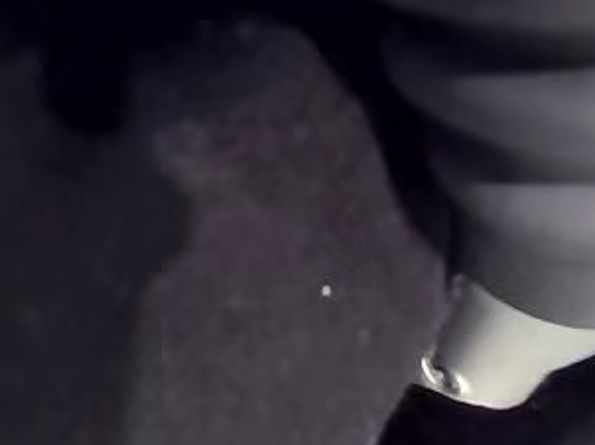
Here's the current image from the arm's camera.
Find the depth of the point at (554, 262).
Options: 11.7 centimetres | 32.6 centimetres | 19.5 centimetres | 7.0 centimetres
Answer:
7.0 centimetres
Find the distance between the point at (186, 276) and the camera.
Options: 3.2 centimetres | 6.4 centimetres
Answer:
6.4 centimetres
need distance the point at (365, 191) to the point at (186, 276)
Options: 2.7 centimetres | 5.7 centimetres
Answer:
2.7 centimetres
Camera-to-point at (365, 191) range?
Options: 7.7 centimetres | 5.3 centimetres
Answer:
7.7 centimetres
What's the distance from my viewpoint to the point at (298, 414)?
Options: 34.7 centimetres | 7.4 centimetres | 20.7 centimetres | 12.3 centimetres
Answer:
7.4 centimetres
